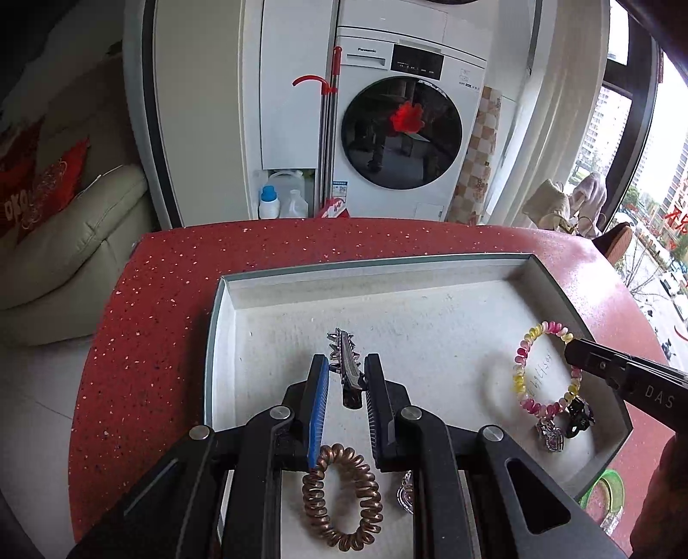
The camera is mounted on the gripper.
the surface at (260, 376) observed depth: 15.8 cm
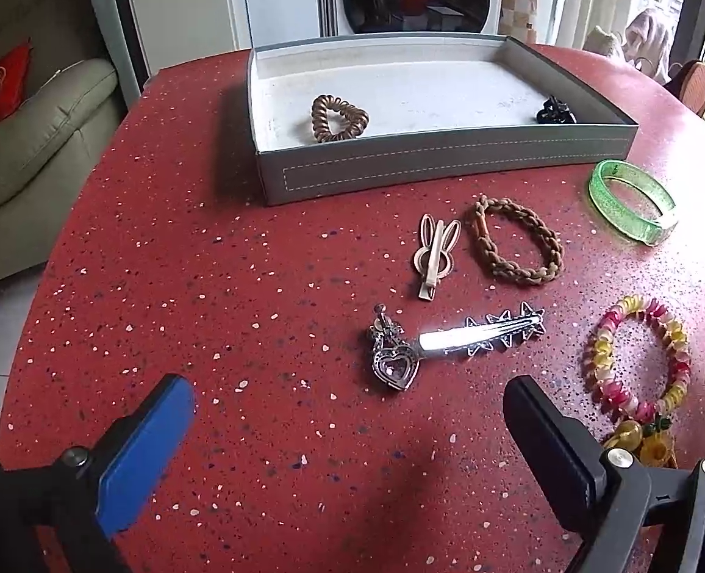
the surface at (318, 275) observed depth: 17.7 cm
